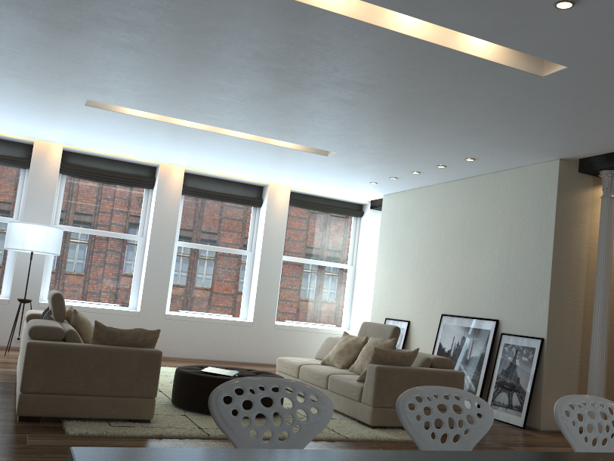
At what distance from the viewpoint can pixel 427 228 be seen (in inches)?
384

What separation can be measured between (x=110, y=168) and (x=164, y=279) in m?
1.95

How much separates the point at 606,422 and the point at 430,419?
2.84 feet

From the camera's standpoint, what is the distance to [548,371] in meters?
7.21

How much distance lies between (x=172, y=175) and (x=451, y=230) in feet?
14.8

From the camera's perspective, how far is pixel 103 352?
521 centimetres

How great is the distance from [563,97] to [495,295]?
3266mm

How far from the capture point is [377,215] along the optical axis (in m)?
12.2

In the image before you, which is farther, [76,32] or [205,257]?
[205,257]

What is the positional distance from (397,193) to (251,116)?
161 inches

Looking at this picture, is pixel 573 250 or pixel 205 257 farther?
pixel 205 257

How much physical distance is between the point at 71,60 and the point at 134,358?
2.72 meters

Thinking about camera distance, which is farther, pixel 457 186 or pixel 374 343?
pixel 457 186

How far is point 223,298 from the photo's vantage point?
37.1ft

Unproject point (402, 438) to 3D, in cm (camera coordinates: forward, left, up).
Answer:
(576, -83, -180)

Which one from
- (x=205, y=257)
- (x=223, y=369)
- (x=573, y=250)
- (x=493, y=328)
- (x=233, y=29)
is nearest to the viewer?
(x=233, y=29)

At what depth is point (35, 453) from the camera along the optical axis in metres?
4.16

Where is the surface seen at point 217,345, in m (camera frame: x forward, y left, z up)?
(10.89, 1.45, -1.87)

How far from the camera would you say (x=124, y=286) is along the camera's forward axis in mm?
10706

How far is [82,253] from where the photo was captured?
34.4 ft

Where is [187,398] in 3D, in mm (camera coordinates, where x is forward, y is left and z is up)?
(6010, 1063, -1499)

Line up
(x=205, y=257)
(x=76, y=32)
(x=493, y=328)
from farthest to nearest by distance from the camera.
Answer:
1. (x=205, y=257)
2. (x=493, y=328)
3. (x=76, y=32)

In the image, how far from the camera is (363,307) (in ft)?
39.2
